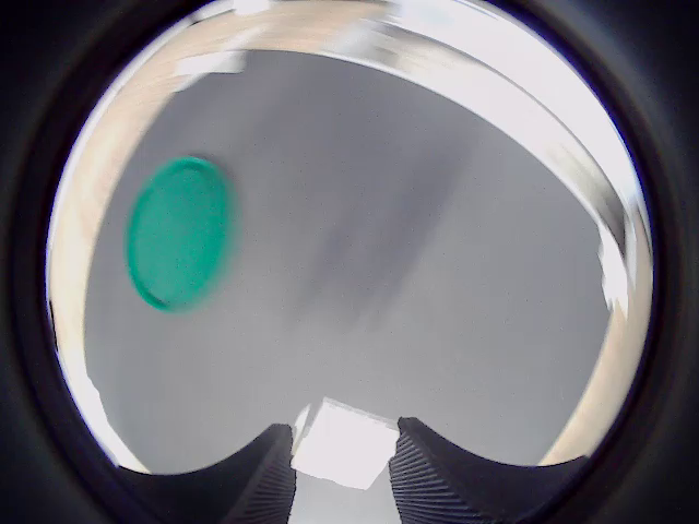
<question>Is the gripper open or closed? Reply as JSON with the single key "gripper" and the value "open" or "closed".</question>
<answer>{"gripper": "open"}</answer>
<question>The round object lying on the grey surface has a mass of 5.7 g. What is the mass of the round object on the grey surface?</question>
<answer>5.7 g</answer>
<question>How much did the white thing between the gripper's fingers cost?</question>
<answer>Can't tell from the photo.</answer>
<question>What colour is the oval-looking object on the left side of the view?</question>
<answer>It is green.</answer>
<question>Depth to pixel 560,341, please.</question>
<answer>5 inches.</answer>
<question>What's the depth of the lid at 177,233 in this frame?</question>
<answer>5 inches.</answer>
